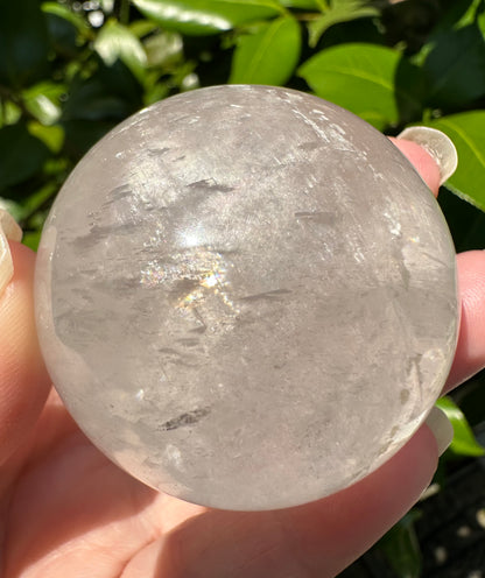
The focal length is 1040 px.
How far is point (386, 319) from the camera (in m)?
0.167
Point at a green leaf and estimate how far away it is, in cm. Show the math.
Location: (366, 82)
Opposite edges: (306, 62), (420, 100)
Size in pixels = sqrt((420 - 306)**2 + (100 - 62)**2) = 120 px
Physical size ~ 2.6 cm
Distance from the camera = focal length * physical size / size in pixels = 1040 * 2.6 / 120 = 22.5 cm
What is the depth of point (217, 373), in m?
0.165
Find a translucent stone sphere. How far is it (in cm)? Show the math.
Location: (246, 296)
Opposite edges: (99, 142), (396, 450)
Size in pixels = sqrt((396 - 99)**2 + (450 - 142)**2) = 428 px
Physical size ~ 6.9 cm
Distance from the camera = focal length * physical size / size in pixels = 1040 * 6.9 / 428 = 16.8 cm
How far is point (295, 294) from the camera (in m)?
0.163
